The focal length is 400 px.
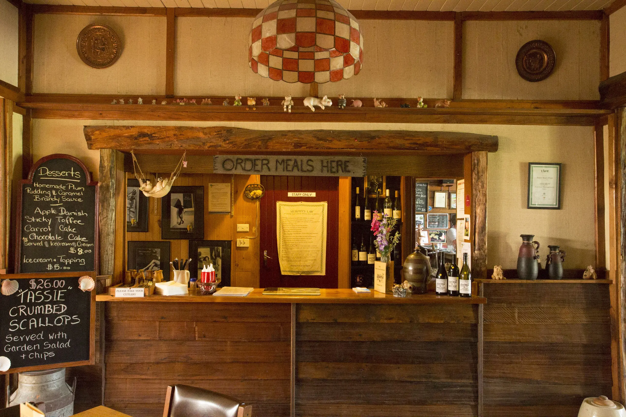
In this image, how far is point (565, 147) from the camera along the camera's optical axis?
3.58 meters

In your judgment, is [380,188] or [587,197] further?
[380,188]

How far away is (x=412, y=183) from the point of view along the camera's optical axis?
16.4 ft

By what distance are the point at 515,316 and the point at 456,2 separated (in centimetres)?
277

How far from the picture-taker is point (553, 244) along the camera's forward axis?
3.58 meters

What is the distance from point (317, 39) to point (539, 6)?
310 centimetres

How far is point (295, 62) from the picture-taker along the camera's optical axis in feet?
5.72

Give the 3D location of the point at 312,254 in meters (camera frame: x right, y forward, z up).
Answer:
(0.00, 5.21, -0.61)

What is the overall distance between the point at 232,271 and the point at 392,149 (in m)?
2.77

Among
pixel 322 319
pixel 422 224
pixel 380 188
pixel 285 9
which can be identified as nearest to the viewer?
pixel 285 9

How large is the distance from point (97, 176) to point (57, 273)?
873 mm

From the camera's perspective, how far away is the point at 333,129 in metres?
3.54

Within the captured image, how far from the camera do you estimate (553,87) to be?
11.9 feet

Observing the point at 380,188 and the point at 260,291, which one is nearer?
the point at 260,291

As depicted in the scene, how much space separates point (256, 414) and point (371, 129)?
8.54 feet

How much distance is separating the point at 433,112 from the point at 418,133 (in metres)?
0.23

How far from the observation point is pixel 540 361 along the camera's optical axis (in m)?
3.40

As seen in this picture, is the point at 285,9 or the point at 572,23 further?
the point at 572,23

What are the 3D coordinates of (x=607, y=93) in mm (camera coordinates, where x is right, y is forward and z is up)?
(2579, 3500, 1010)

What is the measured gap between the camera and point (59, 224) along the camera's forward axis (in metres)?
3.36

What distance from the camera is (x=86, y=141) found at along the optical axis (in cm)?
349

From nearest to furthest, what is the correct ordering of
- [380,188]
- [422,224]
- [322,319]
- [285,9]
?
1. [285,9]
2. [322,319]
3. [380,188]
4. [422,224]

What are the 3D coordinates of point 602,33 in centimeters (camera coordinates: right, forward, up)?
(261, 360, 158)
